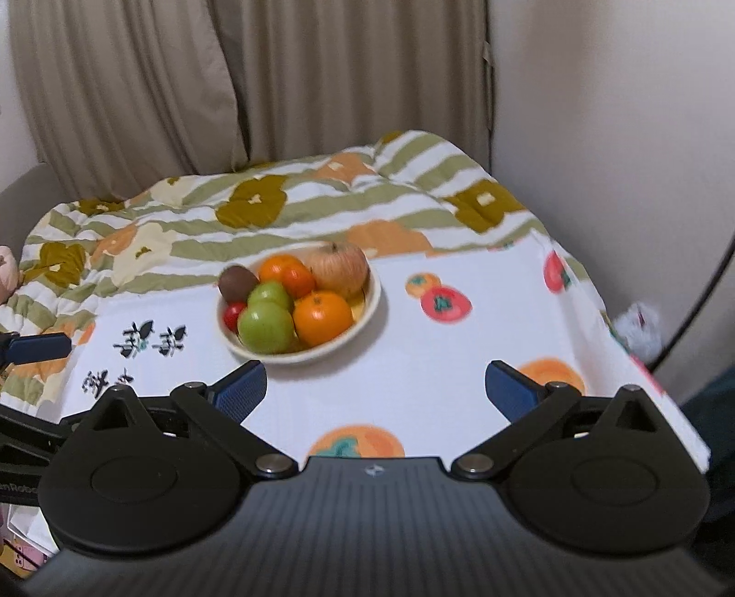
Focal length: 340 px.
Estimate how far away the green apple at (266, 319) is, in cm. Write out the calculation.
True size ≈ 5.3 cm
Edge pixels: (266, 300), (266, 354)
Size in pixels = 354 - 300 = 54 px
Distance from the camera = focal length · true size / size in pixels = 340 · 5.3 / 54 = 33.4 cm
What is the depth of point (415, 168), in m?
1.094
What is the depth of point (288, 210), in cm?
93.5
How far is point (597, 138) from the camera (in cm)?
72.3
